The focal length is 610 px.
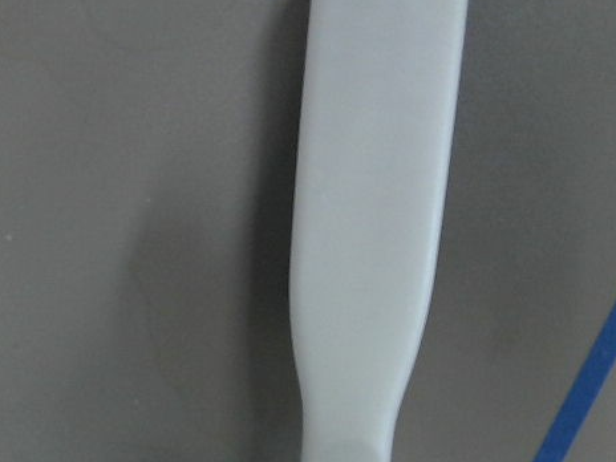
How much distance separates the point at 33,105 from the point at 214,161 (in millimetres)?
62

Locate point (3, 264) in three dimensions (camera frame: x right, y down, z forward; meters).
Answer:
(-0.104, 0.012, 0.206)

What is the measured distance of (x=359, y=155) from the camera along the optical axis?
159mm

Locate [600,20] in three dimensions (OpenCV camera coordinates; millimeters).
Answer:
(98, -70, 210)

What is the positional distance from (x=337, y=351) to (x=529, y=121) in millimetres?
107

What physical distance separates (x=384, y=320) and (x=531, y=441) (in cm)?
9.8

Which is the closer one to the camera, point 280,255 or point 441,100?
point 441,100

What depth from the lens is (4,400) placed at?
8.25 inches

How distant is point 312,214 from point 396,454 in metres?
0.107

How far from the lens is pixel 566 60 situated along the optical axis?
211mm

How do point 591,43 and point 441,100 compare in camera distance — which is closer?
point 441,100

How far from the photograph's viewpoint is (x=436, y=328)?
0.217m

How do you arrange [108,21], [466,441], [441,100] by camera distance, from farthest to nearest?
1. [466,441]
2. [108,21]
3. [441,100]

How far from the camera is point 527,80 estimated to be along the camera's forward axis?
211 mm

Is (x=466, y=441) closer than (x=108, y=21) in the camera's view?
No

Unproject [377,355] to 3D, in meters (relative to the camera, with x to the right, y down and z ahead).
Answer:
(0.019, 0.034, 0.166)

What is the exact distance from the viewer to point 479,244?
215mm

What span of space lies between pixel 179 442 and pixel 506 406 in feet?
0.385

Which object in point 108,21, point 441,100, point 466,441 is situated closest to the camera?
point 441,100

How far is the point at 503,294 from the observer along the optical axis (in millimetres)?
217

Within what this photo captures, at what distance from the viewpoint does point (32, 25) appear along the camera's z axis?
0.199 metres

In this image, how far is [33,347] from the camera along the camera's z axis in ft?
0.685

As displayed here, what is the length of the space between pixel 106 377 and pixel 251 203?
79 millimetres
